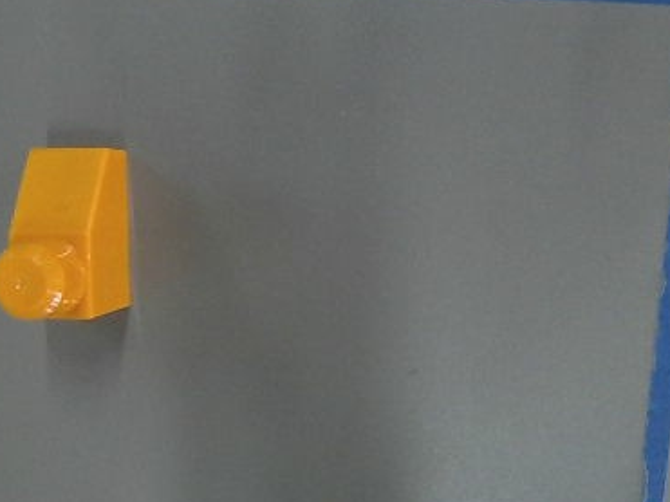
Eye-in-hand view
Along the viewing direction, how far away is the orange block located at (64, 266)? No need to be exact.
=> 294 mm
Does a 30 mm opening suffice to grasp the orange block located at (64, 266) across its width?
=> no
